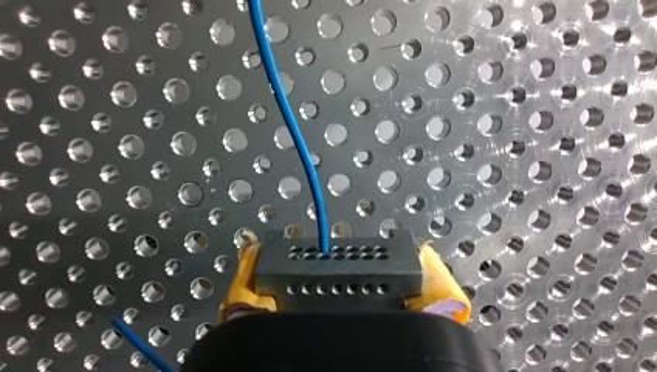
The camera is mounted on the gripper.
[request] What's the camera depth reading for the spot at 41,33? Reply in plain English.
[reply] About 174 mm from the camera.
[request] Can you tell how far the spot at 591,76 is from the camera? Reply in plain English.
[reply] I'd say 182 mm.
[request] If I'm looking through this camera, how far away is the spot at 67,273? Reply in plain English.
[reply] That's 192 mm.
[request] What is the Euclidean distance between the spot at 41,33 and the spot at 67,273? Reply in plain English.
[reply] Around 94 mm, point to point.
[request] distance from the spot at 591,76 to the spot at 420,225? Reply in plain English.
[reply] About 87 mm.
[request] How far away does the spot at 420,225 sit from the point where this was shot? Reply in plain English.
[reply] It's roughly 192 mm from the lens.
